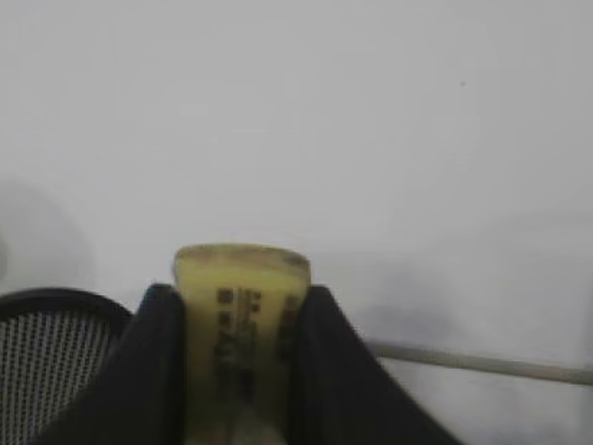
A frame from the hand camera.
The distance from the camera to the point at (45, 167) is 372mm.
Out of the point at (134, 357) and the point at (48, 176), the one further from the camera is the point at (48, 176).
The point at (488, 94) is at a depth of 327mm.
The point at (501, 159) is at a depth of 301mm.
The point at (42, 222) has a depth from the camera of 344mm.
